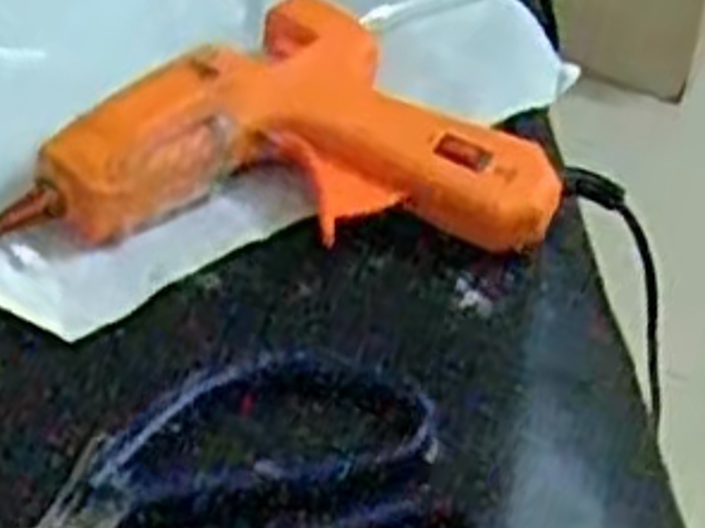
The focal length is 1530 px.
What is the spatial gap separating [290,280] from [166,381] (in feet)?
0.158

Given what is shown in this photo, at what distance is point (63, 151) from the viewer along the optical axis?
0.417 metres

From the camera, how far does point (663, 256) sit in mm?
1742

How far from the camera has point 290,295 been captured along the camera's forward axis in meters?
0.413

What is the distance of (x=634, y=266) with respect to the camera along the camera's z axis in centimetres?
48.0

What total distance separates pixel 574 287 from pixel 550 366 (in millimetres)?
42

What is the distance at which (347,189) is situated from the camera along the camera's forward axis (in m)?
0.434

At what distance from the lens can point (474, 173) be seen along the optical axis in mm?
434

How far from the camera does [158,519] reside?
0.357 m

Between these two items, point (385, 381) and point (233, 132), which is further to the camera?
point (233, 132)

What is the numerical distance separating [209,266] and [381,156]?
0.192 ft

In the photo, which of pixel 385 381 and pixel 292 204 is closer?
pixel 385 381

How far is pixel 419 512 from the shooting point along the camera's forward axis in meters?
0.371

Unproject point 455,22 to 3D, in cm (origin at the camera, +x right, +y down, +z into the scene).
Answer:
(3.5, -8.1, 50.9)

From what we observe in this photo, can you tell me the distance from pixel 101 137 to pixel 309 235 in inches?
2.51

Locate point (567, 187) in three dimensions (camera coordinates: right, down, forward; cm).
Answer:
(6.3, -2.2, 44.7)

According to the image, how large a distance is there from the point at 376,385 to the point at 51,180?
106mm

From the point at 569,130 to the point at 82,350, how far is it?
1163 mm

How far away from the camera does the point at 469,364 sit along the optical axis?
0.407 metres

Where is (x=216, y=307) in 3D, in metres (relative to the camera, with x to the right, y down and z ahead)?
(-0.036, 0.011, 0.408)
